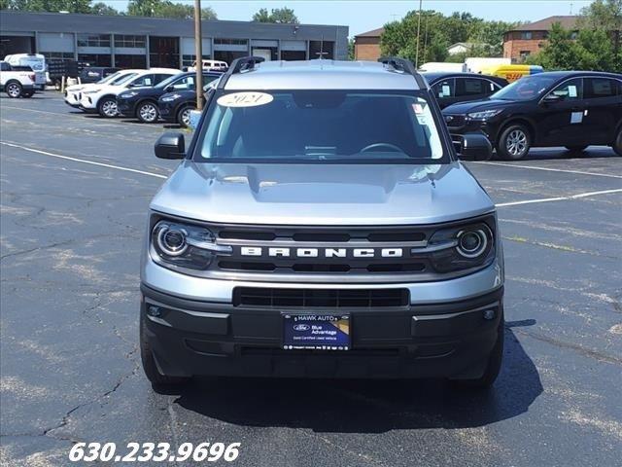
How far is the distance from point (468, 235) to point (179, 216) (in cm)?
139

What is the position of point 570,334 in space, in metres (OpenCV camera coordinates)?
(1.82, 0.71, 5.05)

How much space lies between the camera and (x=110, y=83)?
1010 inches

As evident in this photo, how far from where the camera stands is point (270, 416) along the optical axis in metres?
3.83

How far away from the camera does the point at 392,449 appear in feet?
11.5

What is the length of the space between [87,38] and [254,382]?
63.8 m

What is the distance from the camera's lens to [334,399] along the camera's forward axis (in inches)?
159

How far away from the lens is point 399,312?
323 cm

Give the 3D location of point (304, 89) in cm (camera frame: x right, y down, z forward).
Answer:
(-4, -97, 483)

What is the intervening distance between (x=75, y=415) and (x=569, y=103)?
13630 mm

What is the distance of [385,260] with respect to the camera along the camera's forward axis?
3.27 meters

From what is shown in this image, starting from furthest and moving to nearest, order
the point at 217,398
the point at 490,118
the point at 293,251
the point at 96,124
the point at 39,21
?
the point at 39,21 > the point at 96,124 > the point at 490,118 > the point at 217,398 > the point at 293,251

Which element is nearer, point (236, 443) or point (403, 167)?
point (236, 443)

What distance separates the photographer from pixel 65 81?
44.7 meters

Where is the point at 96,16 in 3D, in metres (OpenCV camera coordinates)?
(-18.42, -18.67, 61.66)

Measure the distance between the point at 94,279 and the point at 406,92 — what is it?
3.20 metres

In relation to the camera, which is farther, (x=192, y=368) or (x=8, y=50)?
(x=8, y=50)

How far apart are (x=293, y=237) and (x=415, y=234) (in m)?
0.56

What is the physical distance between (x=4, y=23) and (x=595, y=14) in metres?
56.7

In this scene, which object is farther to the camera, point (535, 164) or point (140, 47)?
point (140, 47)

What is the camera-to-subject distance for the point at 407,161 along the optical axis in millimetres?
4391

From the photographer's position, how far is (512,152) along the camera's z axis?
1516cm

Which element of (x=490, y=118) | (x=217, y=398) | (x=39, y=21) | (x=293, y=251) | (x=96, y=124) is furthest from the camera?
(x=39, y=21)
